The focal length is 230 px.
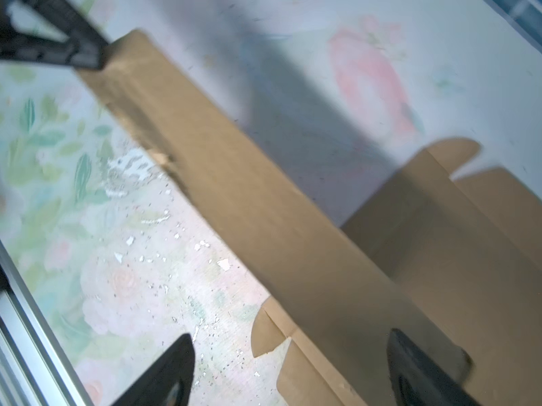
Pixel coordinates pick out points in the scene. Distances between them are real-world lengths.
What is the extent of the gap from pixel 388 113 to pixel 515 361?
12.28 inches

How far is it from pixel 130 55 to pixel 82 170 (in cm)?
25.4

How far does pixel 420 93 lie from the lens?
0.966ft

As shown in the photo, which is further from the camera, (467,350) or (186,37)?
(186,37)

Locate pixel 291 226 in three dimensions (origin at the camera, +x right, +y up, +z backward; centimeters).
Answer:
(1.2, -1.2, -12.4)

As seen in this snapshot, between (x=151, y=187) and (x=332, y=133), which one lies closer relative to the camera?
(x=332, y=133)

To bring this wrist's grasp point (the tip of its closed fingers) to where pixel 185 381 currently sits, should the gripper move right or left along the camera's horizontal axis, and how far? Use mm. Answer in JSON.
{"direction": "left", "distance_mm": 37}

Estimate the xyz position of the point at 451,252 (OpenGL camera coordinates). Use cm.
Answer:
(21.8, -5.6, -25.9)

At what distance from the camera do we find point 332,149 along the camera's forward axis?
0.299 m

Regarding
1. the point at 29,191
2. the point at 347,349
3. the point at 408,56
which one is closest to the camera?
the point at 347,349

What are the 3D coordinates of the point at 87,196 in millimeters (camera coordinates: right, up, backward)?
(-250, 7, -335)

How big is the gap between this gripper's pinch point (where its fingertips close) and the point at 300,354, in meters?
0.211

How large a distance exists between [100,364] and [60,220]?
18.8cm

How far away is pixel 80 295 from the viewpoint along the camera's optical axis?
0.315 m

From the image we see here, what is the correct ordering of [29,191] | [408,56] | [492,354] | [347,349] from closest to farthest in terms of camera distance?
[347,349] → [492,354] → [408,56] → [29,191]

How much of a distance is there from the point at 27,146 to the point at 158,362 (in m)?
0.435

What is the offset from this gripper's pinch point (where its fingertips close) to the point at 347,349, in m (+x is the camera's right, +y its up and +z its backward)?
(0.032, -0.013, -0.016)

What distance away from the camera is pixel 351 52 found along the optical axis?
31.6cm

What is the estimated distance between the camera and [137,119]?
0.480 feet

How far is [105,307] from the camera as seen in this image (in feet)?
1.011

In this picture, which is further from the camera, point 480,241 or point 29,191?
point 29,191

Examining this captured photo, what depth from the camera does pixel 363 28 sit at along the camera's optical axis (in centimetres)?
31.8

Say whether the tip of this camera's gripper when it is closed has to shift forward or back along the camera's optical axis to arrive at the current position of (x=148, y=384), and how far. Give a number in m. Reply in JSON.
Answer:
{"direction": "back", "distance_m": 0.023}

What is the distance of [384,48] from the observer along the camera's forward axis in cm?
31.0

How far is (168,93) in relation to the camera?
15.1cm

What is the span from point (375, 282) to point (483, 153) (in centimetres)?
28.3

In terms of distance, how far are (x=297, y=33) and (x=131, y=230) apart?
0.343 m
